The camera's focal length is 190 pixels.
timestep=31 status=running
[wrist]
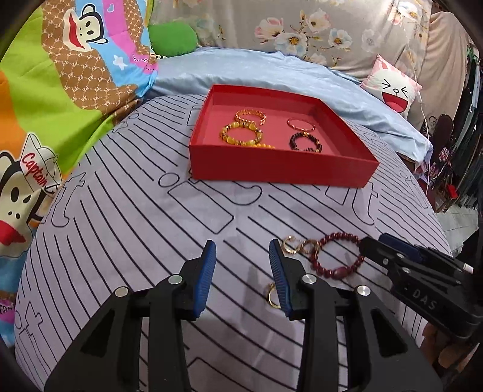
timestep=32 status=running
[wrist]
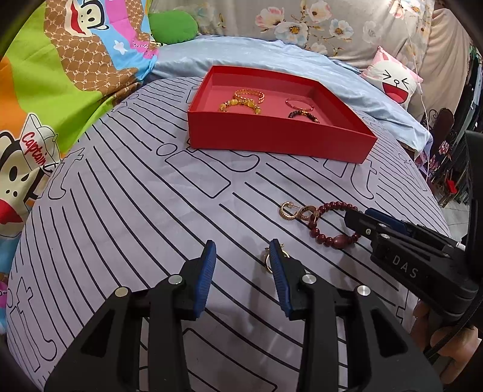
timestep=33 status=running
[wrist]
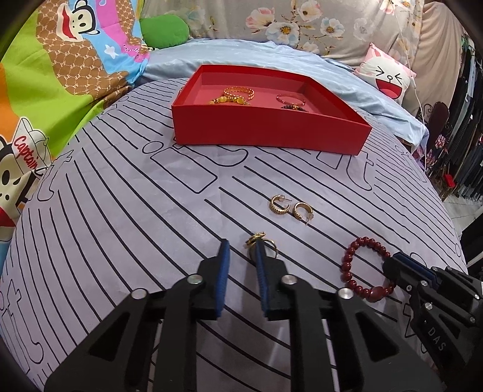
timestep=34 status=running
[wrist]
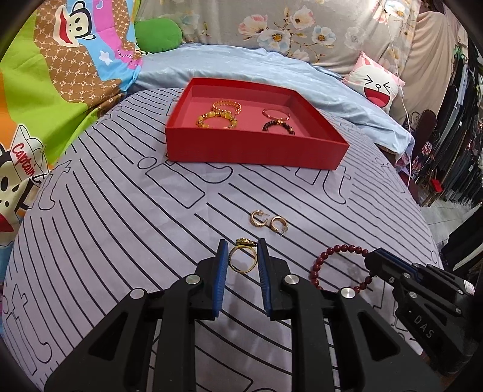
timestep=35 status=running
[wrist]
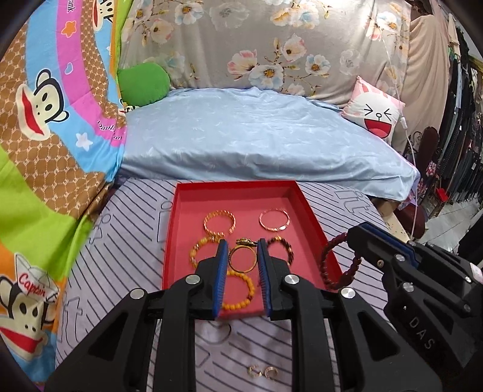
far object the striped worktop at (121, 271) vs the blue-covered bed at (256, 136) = blue-covered bed
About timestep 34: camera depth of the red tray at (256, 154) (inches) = 8.7
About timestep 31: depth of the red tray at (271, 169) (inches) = 8.0
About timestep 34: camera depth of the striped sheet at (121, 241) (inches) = 5.6
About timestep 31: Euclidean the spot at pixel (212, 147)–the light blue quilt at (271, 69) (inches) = 25.1
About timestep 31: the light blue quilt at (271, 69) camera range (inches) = 23.7
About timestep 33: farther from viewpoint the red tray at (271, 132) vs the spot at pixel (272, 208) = red tray at (271, 132)
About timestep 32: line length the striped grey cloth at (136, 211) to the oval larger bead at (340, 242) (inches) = 7.4
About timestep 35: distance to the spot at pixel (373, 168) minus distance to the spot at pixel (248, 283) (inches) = 10.8
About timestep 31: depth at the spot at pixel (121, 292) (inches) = 2.5
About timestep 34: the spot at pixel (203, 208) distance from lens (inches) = 7.2
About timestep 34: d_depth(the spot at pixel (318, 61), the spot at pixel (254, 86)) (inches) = 24.5
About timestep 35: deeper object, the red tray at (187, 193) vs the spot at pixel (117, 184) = spot at pixel (117, 184)
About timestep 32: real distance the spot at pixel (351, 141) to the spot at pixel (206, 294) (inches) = 9.0
